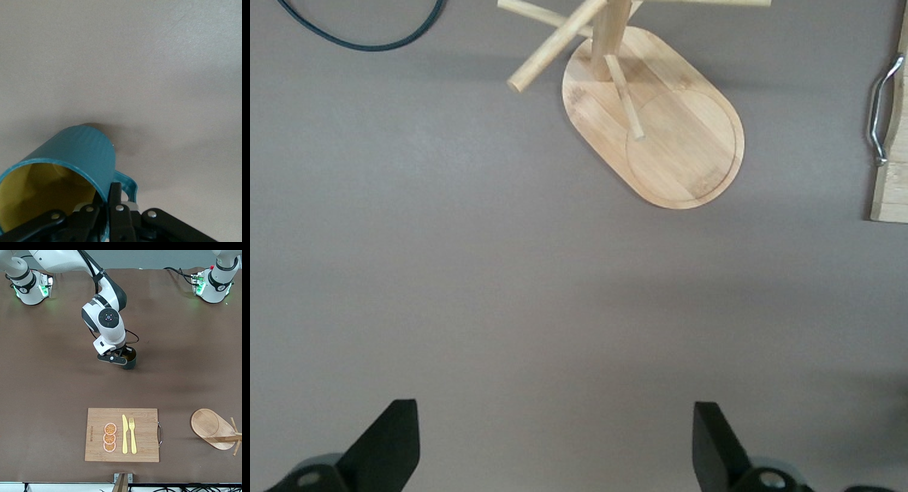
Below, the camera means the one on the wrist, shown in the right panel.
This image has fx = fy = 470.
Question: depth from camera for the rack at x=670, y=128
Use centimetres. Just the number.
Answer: 50.2

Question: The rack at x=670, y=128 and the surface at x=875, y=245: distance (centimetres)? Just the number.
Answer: 27.6

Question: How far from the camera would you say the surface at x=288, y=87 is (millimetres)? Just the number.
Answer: 508

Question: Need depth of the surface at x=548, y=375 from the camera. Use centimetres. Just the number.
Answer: 55.3

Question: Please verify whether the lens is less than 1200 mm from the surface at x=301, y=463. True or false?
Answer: True.

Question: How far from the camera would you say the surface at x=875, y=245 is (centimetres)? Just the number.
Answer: 52.9

